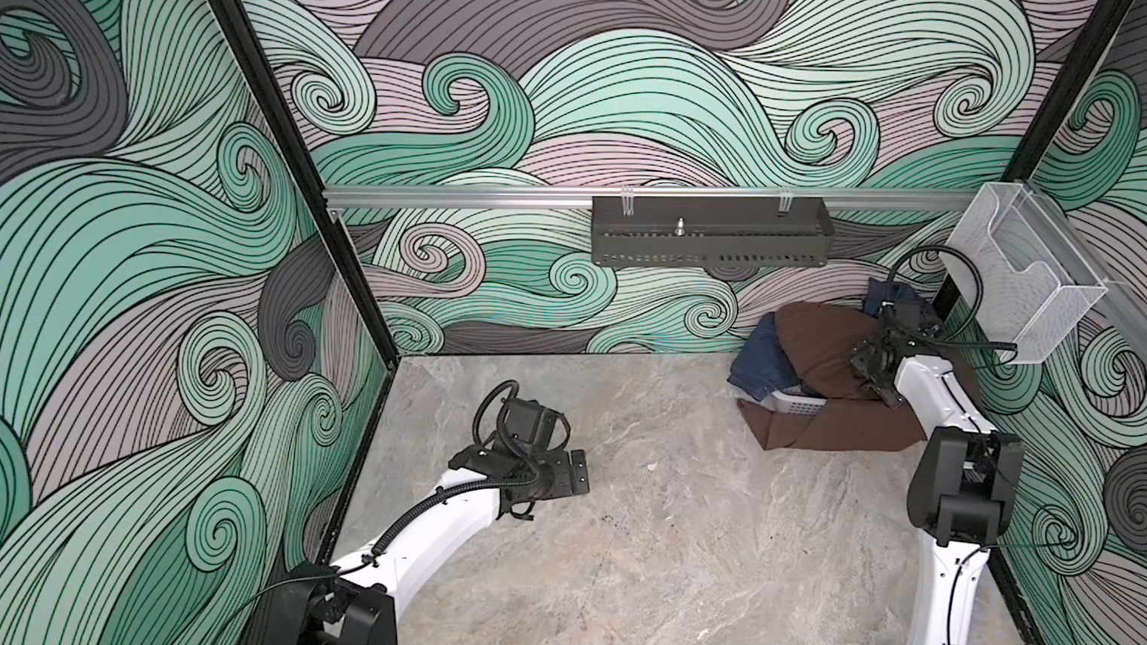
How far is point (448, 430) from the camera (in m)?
1.11
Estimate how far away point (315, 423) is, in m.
0.99
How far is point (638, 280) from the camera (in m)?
1.15
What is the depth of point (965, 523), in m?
0.63
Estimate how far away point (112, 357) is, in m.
0.61
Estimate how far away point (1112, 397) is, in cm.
78.3
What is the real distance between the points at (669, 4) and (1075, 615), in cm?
108.4
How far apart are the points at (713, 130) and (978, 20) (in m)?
0.39
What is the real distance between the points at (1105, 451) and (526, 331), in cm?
105.7
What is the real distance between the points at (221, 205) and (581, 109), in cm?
54.5
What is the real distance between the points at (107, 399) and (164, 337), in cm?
10.8
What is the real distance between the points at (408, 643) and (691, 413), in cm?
65.8
